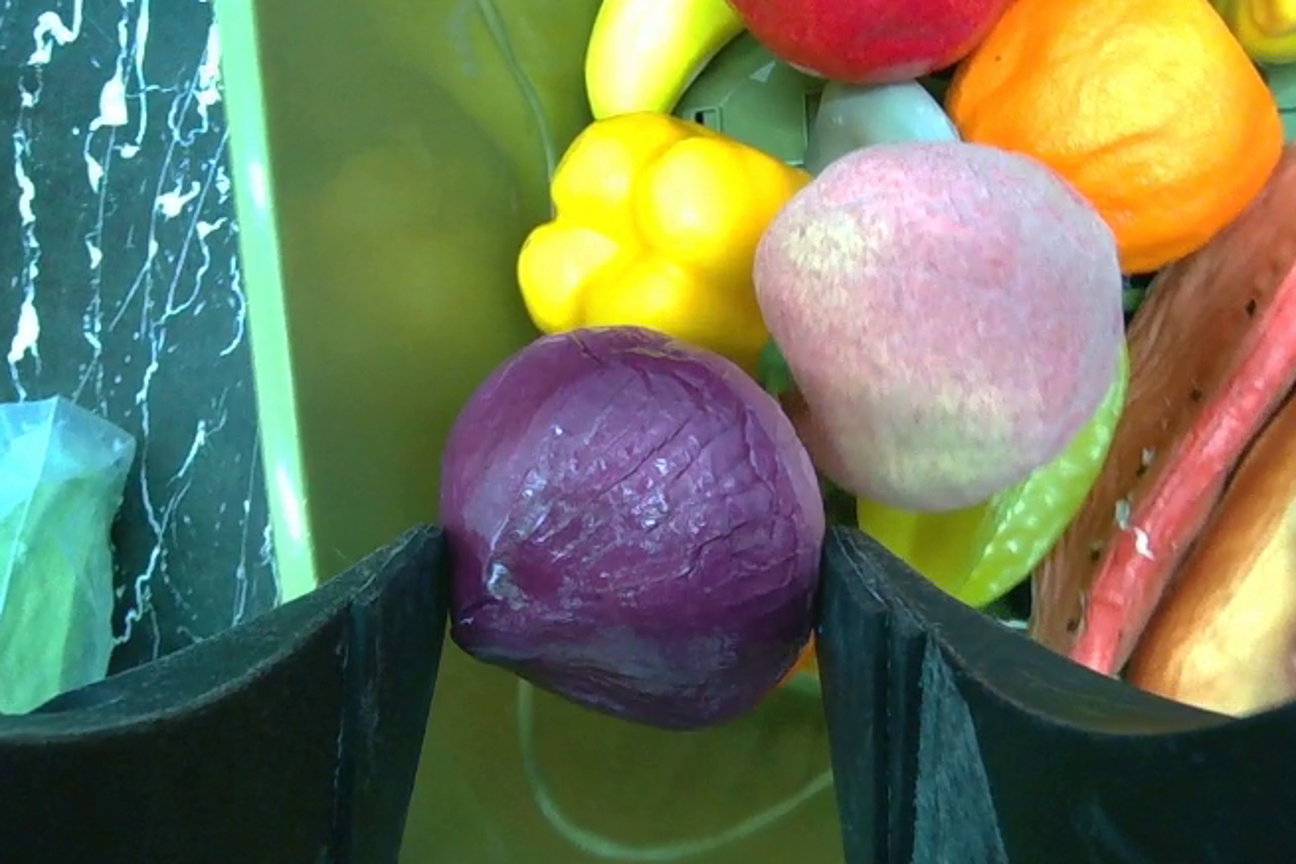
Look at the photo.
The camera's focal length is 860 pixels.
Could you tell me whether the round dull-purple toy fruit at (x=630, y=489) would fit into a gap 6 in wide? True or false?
true

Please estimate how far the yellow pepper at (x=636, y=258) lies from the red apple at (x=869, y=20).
roughly 3 in

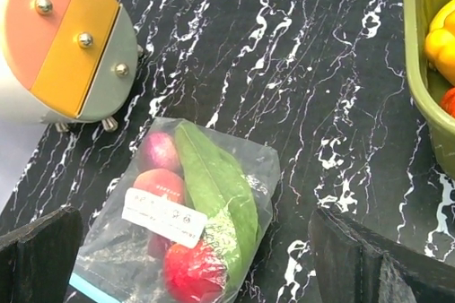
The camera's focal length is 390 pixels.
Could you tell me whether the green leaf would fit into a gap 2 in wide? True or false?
false

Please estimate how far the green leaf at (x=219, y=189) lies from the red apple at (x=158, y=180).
roughly 3 in

